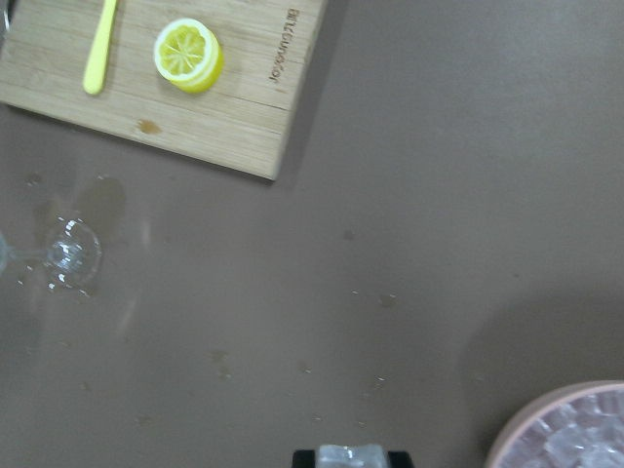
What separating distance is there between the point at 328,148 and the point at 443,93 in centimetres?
11.4

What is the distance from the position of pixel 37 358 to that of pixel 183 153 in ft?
0.878

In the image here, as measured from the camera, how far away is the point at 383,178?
41.0 cm

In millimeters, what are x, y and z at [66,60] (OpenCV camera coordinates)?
(-253, -176, 461)

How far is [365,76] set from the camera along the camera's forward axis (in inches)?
16.42

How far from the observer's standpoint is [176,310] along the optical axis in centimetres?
44.3

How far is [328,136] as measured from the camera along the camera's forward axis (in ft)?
1.382

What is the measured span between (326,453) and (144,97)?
38.9 centimetres

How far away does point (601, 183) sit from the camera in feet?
1.227

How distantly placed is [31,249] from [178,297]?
7.00 inches

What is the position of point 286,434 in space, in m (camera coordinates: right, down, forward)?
(-0.025, 0.186, 0.416)

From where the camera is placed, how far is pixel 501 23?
0.395 metres

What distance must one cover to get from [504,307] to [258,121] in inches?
10.76

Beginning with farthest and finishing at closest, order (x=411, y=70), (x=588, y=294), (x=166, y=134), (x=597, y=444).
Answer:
(x=166, y=134)
(x=411, y=70)
(x=588, y=294)
(x=597, y=444)

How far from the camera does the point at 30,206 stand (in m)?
0.482

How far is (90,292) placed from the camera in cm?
46.3

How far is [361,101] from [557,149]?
174 millimetres

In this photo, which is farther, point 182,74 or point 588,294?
point 182,74

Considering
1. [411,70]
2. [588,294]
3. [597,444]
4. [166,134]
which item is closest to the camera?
[597,444]

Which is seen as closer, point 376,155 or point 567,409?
point 567,409

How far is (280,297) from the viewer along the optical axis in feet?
1.389

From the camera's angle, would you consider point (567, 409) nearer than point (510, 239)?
Yes

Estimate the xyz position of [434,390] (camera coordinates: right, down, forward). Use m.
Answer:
(0.106, 0.138, 0.393)
